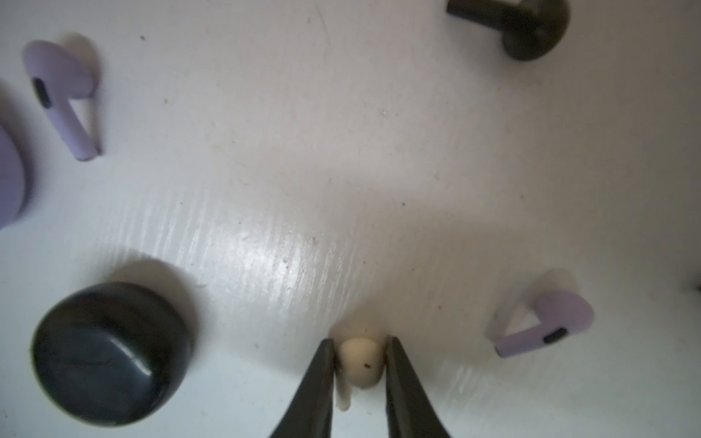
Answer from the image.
Q1. What's the camera depth reading for the surface at (x=221, y=258)?
A1. about 90 mm

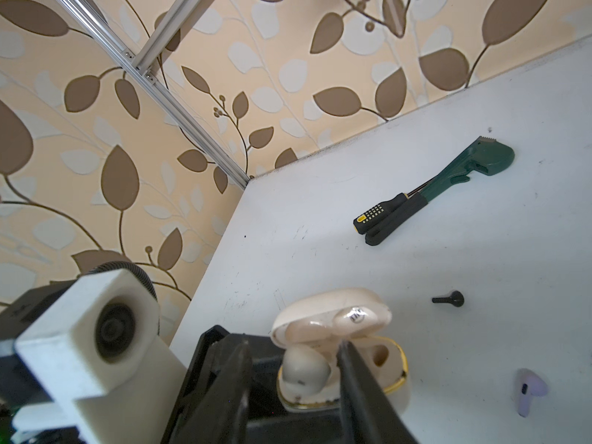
Q2. What's the camera depth reading for the surface at (x=135, y=94)?
A2. about 669 mm

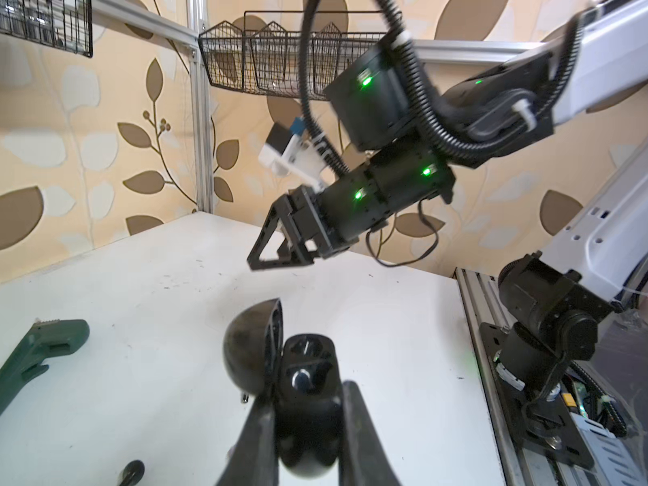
Q3. What's the camera depth reading for the surface at (x=284, y=455)?
A3. about 66 mm

